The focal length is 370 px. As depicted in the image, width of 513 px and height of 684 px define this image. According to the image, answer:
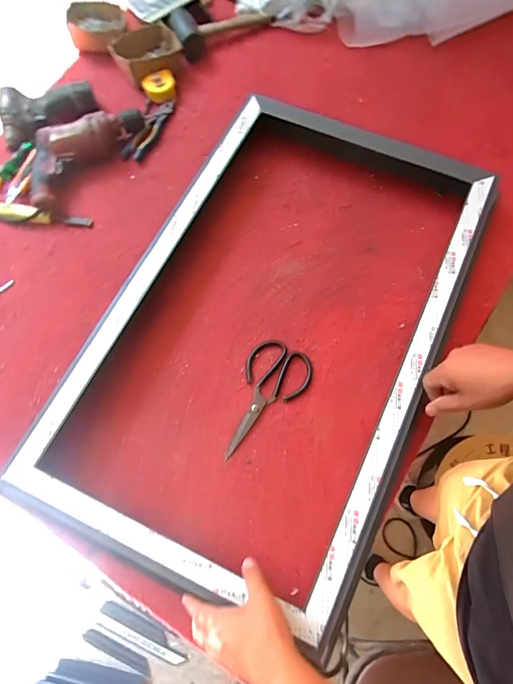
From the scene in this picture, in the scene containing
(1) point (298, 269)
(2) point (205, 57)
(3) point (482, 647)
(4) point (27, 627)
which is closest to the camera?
(3) point (482, 647)

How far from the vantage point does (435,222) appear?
31.31 inches

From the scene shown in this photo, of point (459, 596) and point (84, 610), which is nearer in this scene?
point (459, 596)

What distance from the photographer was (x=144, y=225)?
2.793 ft

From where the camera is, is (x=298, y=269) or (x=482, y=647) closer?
(x=482, y=647)

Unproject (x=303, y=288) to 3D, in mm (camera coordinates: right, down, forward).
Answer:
(90, -96, 727)

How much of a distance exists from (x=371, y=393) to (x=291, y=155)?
54.3cm

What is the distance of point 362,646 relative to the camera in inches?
33.88

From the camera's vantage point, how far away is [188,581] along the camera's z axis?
1.564 ft

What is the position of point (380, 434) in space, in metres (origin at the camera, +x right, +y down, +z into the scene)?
(0.191, 0.145, 0.550)

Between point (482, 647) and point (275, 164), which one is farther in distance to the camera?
point (275, 164)

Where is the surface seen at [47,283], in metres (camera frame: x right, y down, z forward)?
(-0.407, -0.107, 0.761)

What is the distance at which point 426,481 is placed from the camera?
1.223 m

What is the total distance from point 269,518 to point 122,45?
3.903 ft

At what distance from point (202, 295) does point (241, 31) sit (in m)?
0.825

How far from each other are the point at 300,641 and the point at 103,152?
3.331 feet

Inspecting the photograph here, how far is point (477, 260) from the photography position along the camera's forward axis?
2.368 feet

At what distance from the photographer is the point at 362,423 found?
2.006 feet

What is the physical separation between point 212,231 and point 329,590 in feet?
2.122

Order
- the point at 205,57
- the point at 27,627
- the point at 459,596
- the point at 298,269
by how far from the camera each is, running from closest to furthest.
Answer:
1. the point at 459,596
2. the point at 298,269
3. the point at 205,57
4. the point at 27,627

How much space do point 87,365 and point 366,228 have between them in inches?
23.20

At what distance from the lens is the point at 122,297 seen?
2.205ft

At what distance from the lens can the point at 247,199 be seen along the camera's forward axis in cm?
80.7
